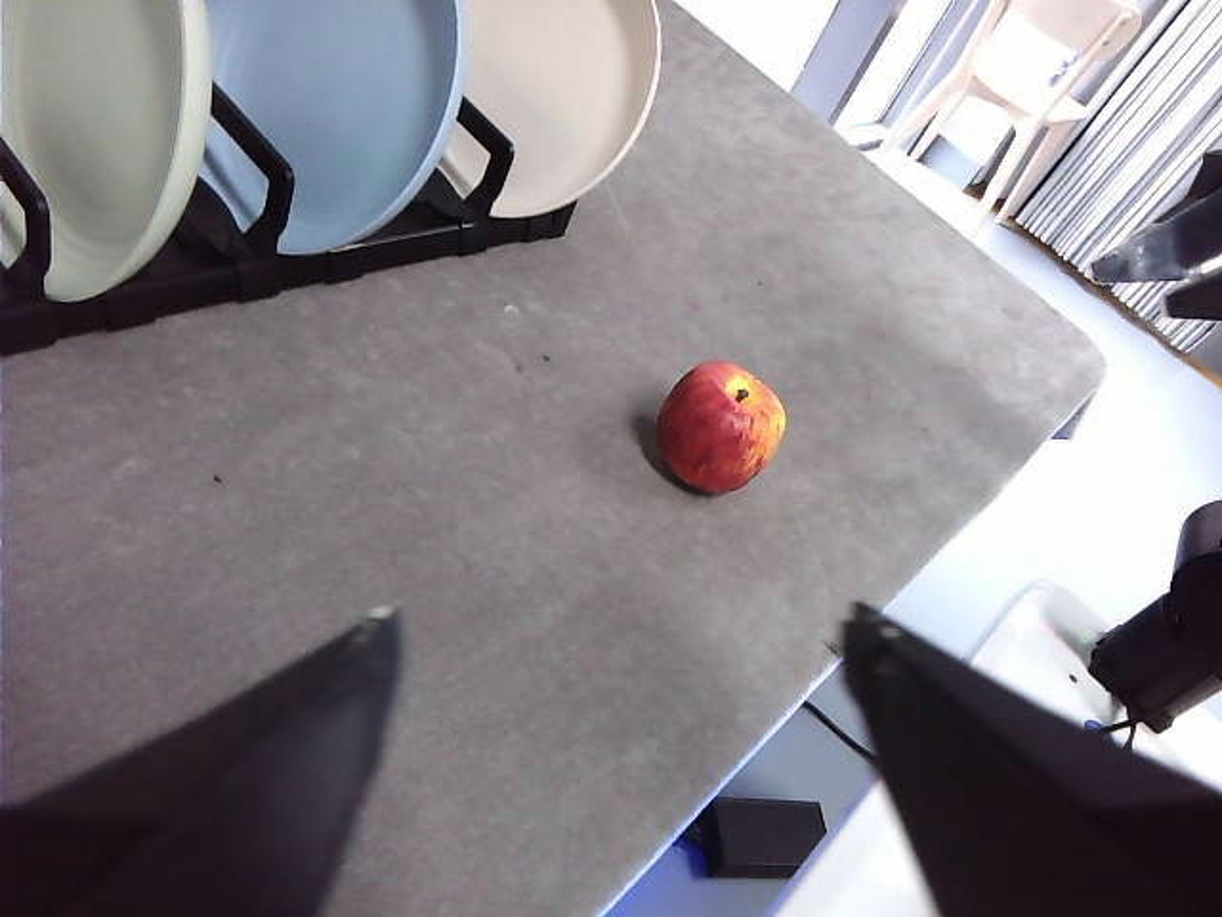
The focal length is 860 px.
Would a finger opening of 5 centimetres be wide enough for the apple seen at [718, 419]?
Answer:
No.
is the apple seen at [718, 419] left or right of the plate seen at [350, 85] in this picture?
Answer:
right
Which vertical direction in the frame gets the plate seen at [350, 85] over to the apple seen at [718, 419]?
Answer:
down
